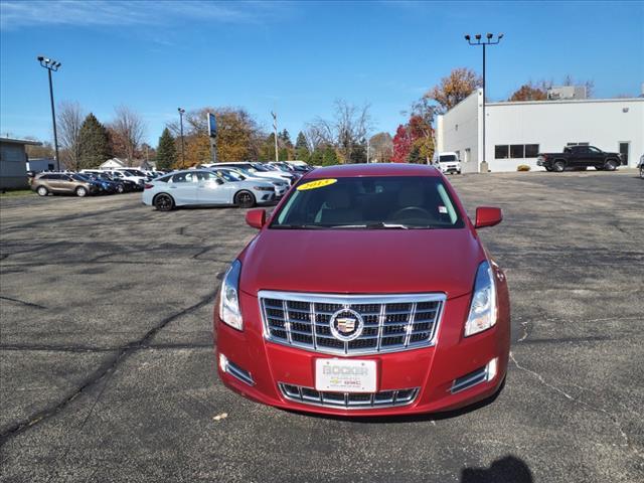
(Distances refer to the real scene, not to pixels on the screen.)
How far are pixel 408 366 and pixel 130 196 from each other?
29.9 meters

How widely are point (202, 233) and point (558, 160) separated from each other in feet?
110

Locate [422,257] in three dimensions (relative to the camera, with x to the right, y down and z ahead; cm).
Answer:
(63, 10, 315)

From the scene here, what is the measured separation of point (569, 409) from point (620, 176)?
29.1 metres

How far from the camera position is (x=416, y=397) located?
270 centimetres

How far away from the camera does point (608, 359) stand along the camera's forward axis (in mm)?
3877

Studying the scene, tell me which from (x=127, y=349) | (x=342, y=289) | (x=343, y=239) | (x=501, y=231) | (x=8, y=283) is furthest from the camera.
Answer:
(x=501, y=231)

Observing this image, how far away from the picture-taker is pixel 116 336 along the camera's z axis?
4.68m

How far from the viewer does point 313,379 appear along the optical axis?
8.84 ft

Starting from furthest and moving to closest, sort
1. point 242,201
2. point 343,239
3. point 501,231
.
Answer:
1. point 242,201
2. point 501,231
3. point 343,239

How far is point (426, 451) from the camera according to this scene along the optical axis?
2.75 meters

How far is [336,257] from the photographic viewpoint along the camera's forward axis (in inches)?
126

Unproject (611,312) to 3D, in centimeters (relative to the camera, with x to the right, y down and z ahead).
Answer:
(293, 72, 503)

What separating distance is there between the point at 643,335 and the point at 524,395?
1818mm

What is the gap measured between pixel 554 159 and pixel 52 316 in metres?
38.7

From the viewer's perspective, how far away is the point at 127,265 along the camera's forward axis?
810 centimetres

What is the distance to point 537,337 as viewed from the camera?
4.38 meters

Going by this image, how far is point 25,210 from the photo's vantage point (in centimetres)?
2031

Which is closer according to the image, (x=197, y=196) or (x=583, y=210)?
(x=583, y=210)

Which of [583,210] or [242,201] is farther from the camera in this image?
[242,201]

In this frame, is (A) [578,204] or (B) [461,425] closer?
(B) [461,425]

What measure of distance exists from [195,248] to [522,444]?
25.2 ft

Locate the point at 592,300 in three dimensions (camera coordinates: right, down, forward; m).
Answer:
(2.96, 0.65, 5.45)
